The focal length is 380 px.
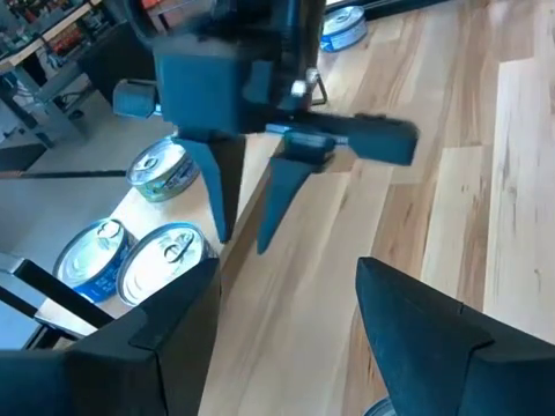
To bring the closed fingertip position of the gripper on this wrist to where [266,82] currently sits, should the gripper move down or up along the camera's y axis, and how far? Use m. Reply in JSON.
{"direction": "up", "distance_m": 0.072}

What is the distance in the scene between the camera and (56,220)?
2576 mm

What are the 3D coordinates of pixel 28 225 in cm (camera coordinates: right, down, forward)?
(-186.5, 13.4, 269.6)

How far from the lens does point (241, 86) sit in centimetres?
15.4

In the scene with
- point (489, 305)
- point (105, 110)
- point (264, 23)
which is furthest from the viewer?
point (105, 110)

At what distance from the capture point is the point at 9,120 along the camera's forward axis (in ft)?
13.680

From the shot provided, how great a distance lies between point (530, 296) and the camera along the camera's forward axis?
0.261 metres

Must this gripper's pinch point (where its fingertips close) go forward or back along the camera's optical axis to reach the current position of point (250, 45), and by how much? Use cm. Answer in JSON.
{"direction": "forward", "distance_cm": 5.8}

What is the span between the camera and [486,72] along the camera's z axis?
0.441 metres

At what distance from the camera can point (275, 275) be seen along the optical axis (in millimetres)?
358

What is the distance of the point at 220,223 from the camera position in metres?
0.251

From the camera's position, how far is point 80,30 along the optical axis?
11.249 ft

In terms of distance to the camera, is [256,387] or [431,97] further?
[431,97]

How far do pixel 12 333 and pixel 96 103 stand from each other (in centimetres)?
279.9

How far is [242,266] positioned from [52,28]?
3697 mm

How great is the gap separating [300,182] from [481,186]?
0.676 ft

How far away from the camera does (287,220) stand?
40.3 cm

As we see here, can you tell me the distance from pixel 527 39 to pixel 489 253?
12.24 inches

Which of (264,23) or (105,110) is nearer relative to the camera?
(264,23)

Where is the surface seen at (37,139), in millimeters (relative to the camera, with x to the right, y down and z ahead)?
(-2609, -749, 3930)

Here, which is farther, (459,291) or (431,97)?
(431,97)

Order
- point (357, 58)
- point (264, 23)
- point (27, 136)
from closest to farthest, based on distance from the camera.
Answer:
point (264, 23), point (357, 58), point (27, 136)

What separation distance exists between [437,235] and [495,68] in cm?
24.6

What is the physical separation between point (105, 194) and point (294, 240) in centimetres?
248.3

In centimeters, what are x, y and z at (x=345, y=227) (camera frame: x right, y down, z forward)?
(6.5, 1.8, 36.6)

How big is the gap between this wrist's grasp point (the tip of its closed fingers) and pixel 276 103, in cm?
9.3

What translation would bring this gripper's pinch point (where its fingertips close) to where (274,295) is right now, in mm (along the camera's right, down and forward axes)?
(-8, 60, 233)
